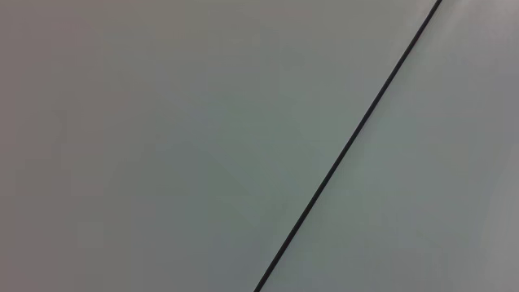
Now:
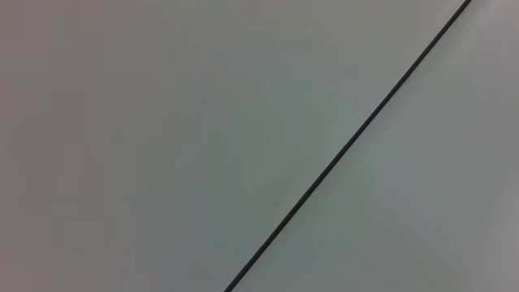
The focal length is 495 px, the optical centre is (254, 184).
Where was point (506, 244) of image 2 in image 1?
[489, 259]
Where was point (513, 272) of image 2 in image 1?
[500, 286]
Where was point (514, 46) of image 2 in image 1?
[471, 67]
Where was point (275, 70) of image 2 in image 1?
[244, 121]
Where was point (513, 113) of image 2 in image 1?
[478, 131]
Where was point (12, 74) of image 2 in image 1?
out of view
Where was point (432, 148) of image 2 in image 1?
[404, 175]
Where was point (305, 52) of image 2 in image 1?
[270, 100]
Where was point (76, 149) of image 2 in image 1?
[58, 224]
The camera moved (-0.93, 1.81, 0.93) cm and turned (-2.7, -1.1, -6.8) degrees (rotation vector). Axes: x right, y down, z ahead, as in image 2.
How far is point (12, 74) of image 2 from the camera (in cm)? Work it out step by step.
In image 1: out of view, so can't triangulate
Depth ≈ 30.6 cm
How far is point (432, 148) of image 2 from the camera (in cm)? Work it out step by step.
In image 1: (404, 175)
Lens distortion: small
Without the rotation = (404, 175) rotated by (2.7, 1.1, 6.8) degrees = (416, 170)
Disparity in y = 170 − 148 = 22 px
Pixels from centre = 170 − 184 = -14 px
Depth = (focal length × move down − pixels from centre × move ahead) / disparity = (495 × 1.81 − (-14) × 0.93) / 22 = (895.95 − (-13.02)) / 22 = 908.97 / 22 = 41.3 cm
